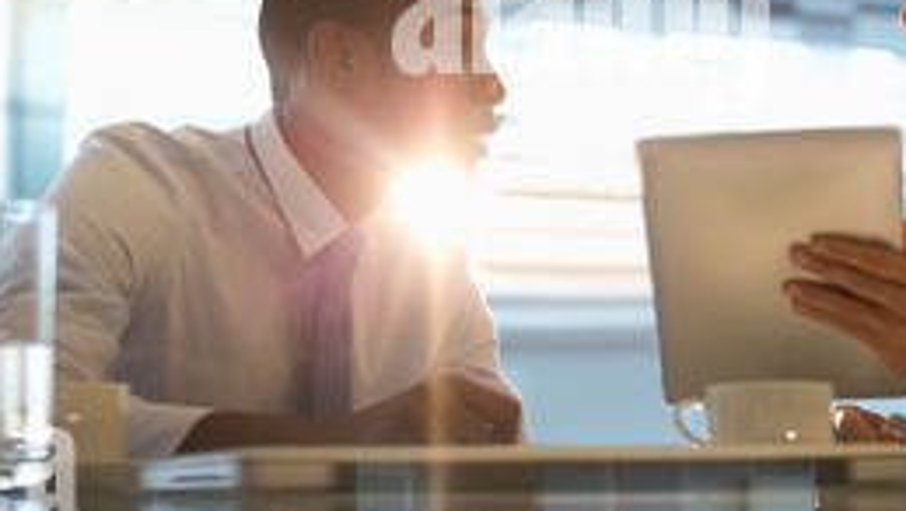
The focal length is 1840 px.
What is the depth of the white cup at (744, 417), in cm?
138.9
